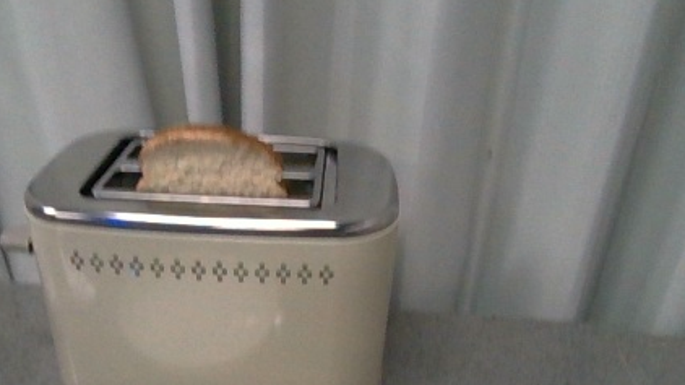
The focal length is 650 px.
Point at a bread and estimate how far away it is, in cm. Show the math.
Pixel: (187, 160)
Edges: (139, 157), (280, 163)
Size in the image = √((280 − 139)² + (163 − 157)²) = 141 px
Actual size ≈ 9.2 cm
Depth = focal length × actual size / size in the image = 650 × 9.2 / 141 = 42.4 cm
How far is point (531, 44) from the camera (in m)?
0.539
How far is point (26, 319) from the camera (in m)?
0.611
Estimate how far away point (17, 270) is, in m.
0.673
